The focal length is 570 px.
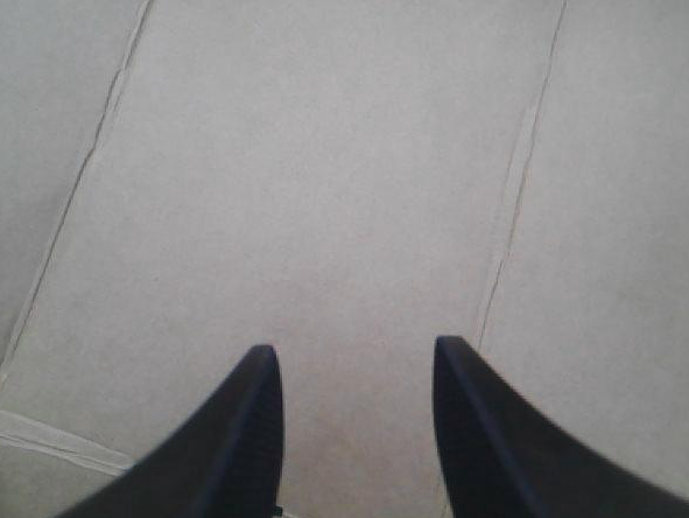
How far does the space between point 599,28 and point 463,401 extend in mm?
234

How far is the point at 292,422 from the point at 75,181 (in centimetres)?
13.5

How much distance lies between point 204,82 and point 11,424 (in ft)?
0.52

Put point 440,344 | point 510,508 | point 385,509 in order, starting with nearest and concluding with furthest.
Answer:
point 510,508 < point 440,344 < point 385,509

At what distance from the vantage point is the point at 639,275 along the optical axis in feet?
0.80

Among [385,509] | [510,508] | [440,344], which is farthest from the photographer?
[385,509]

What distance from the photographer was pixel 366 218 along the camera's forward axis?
0.808ft

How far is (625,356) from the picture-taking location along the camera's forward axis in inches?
9.44

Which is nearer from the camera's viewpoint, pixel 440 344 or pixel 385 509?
pixel 440 344

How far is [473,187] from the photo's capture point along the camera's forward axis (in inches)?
9.81

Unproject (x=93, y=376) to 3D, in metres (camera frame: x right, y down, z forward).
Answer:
(-0.099, 0.046, 0.234)

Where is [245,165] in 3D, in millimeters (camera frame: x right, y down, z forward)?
(-43, -41, 248)

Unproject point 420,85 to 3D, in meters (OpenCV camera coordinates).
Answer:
(0.034, -0.078, 0.255)

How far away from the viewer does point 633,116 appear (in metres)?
0.26

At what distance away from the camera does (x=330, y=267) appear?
0.24 meters

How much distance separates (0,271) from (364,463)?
16.6 cm

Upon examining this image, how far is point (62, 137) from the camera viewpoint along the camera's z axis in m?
0.25

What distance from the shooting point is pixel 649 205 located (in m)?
0.25

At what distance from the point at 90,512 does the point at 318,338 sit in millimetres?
172

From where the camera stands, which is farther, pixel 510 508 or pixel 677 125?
pixel 677 125

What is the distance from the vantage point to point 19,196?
0.24 meters

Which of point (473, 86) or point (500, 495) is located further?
point (473, 86)
